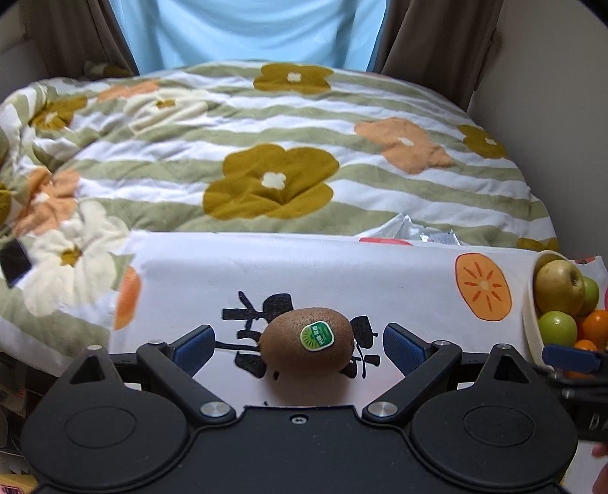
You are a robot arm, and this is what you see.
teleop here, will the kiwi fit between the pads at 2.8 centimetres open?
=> nope
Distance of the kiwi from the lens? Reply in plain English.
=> Close to 17.7 centimetres.
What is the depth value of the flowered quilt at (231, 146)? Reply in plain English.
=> Estimated at 63.1 centimetres.
